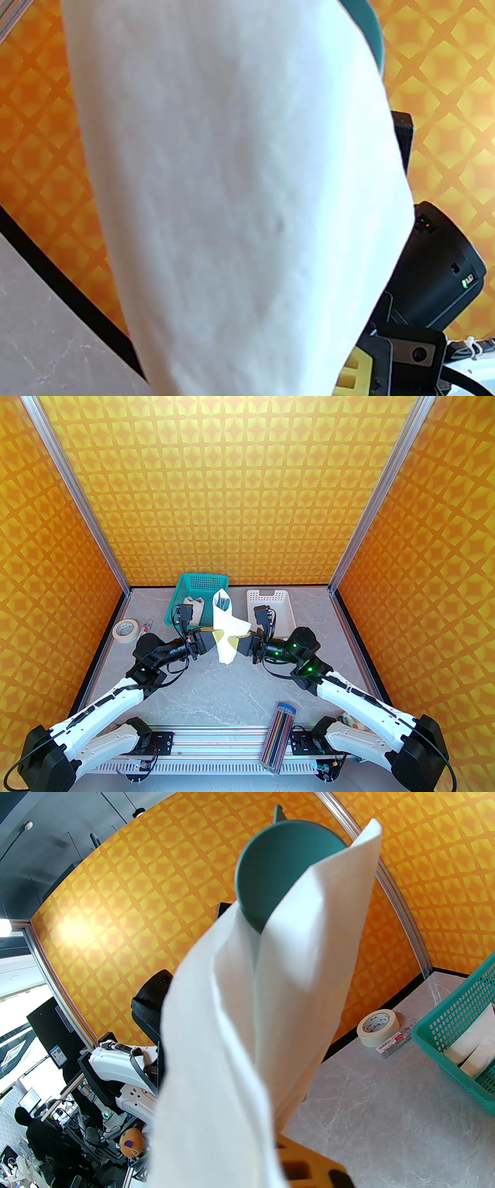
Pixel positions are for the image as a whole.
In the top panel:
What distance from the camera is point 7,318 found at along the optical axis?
578mm

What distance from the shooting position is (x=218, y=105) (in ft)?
0.193

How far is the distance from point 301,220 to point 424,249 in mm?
213

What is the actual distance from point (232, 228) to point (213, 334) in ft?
0.044

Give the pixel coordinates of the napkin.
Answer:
[238,173]

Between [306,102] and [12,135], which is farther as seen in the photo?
[12,135]

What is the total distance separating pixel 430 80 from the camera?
0.681m

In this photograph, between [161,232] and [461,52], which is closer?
[161,232]

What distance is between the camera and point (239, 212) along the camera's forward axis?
60 millimetres

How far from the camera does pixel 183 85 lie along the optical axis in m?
0.058

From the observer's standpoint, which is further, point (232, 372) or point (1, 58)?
point (1, 58)

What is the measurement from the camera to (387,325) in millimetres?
196

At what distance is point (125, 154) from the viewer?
60 mm

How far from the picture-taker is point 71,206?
768 millimetres

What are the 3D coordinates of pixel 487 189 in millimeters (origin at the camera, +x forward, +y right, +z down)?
(687, 349, -10)

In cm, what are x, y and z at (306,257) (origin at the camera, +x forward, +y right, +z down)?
(6.1, 0.7, 0.7)

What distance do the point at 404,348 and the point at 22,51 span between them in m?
0.767
